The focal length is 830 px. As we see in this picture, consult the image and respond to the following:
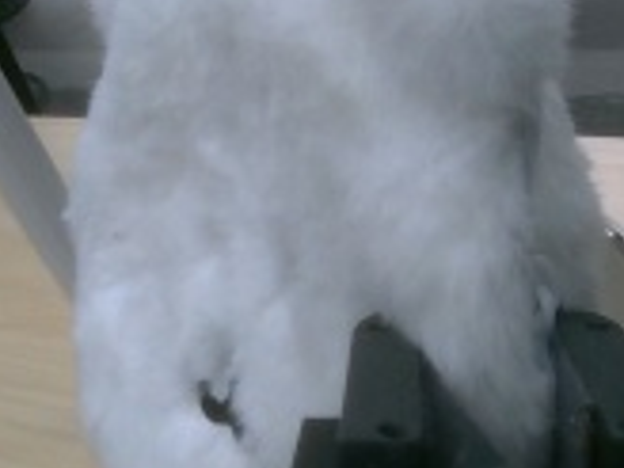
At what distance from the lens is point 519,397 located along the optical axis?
8.3cm

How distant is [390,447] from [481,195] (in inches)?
1.13

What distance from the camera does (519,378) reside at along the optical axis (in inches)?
3.29

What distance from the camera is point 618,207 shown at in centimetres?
39.0

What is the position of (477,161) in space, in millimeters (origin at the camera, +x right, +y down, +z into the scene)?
(17, -7, 85)

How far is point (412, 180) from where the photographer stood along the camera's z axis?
8.7cm

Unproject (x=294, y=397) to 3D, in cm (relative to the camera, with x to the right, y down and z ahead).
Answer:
(-0.2, 2.1, 10.6)

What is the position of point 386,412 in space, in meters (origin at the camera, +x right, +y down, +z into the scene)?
(0.007, 0.016, 0.074)

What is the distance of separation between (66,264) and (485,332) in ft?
0.78

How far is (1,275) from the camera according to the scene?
46.9cm

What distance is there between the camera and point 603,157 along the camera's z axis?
421mm

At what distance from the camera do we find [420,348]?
87 millimetres

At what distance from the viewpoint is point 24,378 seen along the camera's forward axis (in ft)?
1.31

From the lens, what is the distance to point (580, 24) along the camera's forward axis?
180.8 cm
